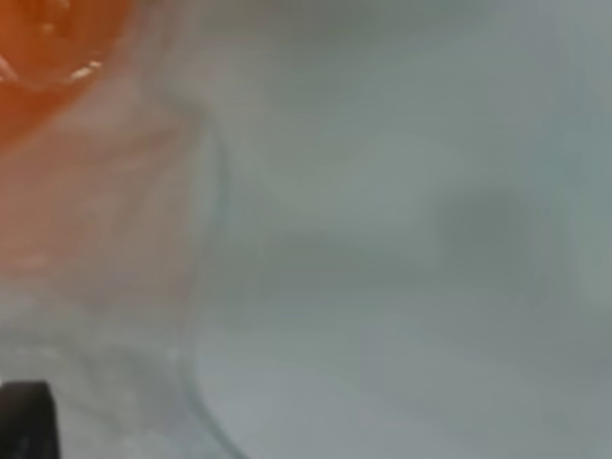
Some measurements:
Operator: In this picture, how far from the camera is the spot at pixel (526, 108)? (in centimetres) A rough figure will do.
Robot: Roughly 20cm from the viewpoint.
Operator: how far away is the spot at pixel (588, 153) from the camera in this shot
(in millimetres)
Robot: 193mm from the camera.
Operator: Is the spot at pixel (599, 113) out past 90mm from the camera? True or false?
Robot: True
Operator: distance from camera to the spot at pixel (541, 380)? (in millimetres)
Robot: 188mm.
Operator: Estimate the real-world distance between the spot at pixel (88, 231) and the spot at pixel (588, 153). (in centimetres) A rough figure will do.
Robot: That's roughly 10cm.
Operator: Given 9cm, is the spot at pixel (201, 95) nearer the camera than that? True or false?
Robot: False
